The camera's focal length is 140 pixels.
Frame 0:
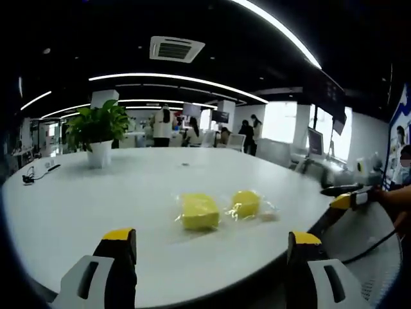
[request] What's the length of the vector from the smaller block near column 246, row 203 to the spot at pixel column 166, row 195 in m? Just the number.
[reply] 0.22
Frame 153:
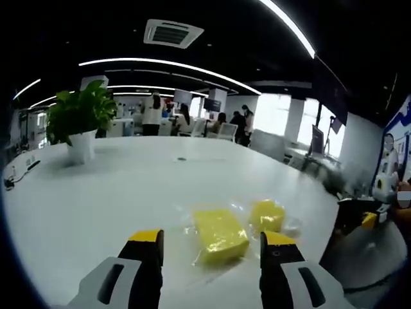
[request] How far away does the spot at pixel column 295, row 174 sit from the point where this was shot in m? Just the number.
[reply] 0.68
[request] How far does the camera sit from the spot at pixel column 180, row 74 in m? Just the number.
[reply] 4.24
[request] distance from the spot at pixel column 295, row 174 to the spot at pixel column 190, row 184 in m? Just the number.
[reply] 0.61
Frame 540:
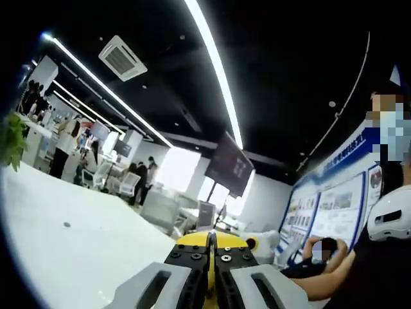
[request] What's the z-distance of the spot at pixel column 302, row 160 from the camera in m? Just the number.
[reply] 3.06
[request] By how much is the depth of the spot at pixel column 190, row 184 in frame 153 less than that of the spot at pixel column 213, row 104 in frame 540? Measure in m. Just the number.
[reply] 2.11
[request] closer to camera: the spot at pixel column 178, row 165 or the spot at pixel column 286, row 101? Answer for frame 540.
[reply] spot at pixel column 286, row 101
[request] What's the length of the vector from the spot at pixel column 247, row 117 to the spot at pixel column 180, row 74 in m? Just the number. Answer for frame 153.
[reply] 3.21
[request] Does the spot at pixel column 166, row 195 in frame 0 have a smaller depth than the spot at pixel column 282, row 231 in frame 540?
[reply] yes
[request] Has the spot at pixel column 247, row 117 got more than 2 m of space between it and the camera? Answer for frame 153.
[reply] yes
